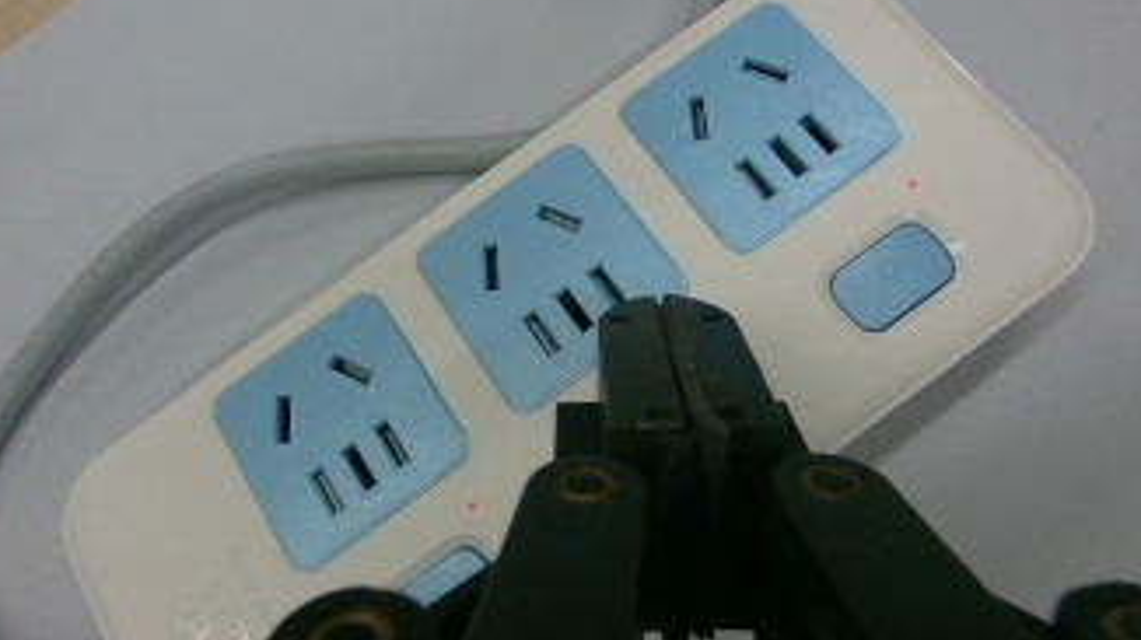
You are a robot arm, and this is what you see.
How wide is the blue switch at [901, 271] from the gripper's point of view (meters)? 0.011 m
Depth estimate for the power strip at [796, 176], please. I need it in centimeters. 12.1 cm
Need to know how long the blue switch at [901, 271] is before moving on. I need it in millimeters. 18 mm
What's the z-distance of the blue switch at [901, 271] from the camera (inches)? 4.5 in
